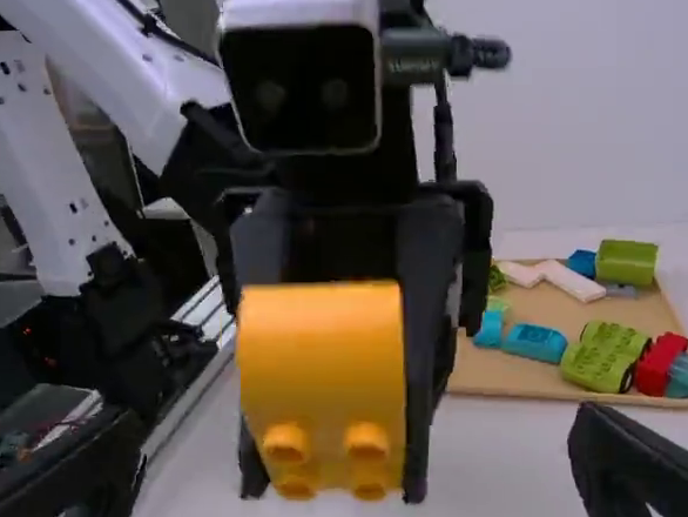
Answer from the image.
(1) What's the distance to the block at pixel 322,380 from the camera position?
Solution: 0.084m
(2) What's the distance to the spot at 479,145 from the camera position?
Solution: 0.736m
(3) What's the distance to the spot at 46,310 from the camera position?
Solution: 0.416m
